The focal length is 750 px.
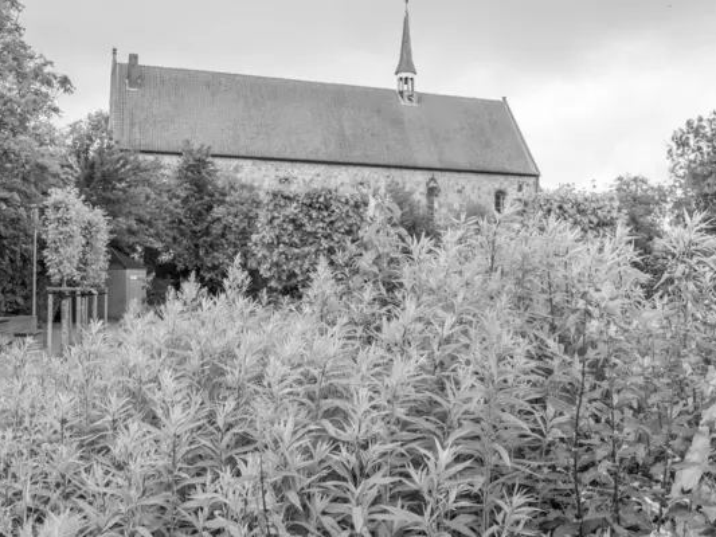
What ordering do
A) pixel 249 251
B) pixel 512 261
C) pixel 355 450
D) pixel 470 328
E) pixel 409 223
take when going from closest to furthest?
pixel 355 450 < pixel 470 328 < pixel 512 261 < pixel 249 251 < pixel 409 223

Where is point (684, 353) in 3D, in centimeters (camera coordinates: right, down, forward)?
(121, 32, 273)

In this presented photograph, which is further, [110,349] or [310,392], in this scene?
[110,349]

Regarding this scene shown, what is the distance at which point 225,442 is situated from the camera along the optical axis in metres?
2.07

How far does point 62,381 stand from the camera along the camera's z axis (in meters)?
2.88

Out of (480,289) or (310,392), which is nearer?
(310,392)

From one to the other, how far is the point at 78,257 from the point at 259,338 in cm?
1560

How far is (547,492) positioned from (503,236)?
1.55 meters

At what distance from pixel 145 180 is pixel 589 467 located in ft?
95.6

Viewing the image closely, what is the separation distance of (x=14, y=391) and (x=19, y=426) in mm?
210

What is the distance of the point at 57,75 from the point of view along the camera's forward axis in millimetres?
23880

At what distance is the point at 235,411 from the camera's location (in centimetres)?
233

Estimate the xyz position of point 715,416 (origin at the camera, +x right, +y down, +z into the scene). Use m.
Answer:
(1.03, 0.43, 2.12)

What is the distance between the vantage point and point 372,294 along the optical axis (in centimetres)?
352

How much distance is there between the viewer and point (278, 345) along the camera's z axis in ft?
8.44

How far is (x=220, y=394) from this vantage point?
8.18 ft

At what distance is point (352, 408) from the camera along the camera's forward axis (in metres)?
2.15

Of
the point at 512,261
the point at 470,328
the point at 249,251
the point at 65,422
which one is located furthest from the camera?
the point at 249,251

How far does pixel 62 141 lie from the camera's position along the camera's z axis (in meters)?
28.4

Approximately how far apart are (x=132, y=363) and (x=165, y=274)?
3337 cm

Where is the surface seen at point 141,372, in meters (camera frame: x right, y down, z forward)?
(-0.75, 0.36, 2.62)

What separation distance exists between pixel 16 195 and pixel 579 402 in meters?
20.2

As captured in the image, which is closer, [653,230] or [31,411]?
[31,411]
